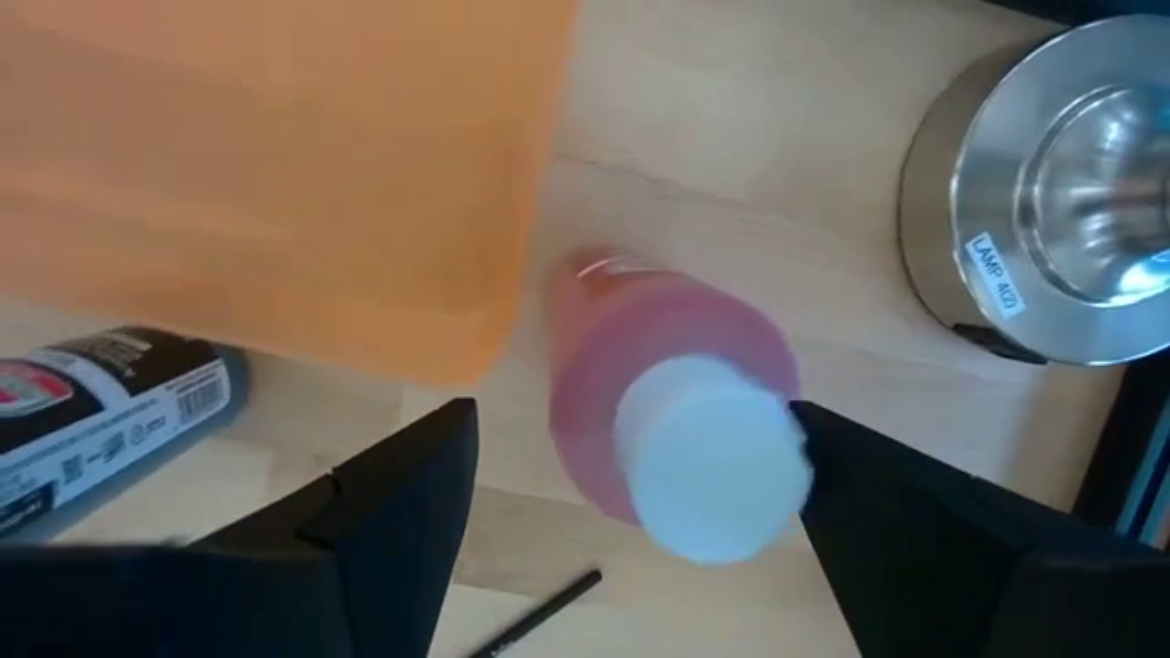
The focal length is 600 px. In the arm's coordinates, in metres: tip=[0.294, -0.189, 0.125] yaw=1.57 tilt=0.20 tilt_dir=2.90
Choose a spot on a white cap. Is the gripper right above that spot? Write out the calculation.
White cap: at (712, 456)
Going straight down, the gripper lands at: (639, 426)
Offset right in the picture ≈ 0.007 m
Offset up in the picture ≈ 0.003 m
Picture right, in the arm's axes = (cos(yaw), sin(yaw)) = (cos(1.57), sin(1.57)) = (0.001, 1.000)
Picture up, in the arm's axes = (-sin(yaw), cos(yaw)) = (-1.000, 0.001)
Move = offset right × picture right + offset up × picture up = 0.007 × (0.001, 1.000) + 0.003 × (-1.000, 0.001) = (-0.003, 0.007) m
Target = tip + move = (0.294, -0.189) + (-0.003, 0.007) = (0.291, -0.182) m
Length of the move = √((-0.003)² + 0.007²) = 0.008 m
Lined up (within 0.02 m)? 0.008 < 0.02, so yes
